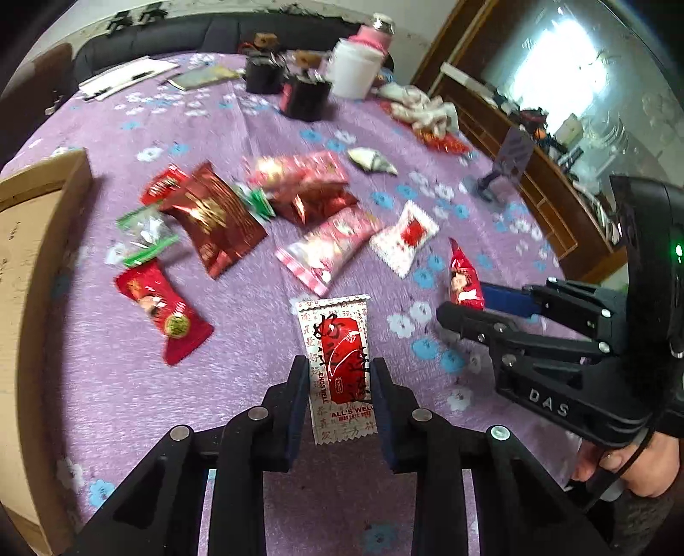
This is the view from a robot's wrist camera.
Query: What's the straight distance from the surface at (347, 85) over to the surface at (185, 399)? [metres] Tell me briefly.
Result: Best guess: 0.48 m.
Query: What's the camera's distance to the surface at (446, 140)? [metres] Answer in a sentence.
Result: I'd say 0.37 m.
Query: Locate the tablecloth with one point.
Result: (256, 308)
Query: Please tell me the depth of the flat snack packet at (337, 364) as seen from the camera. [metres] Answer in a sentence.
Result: Its depth is about 0.12 m.
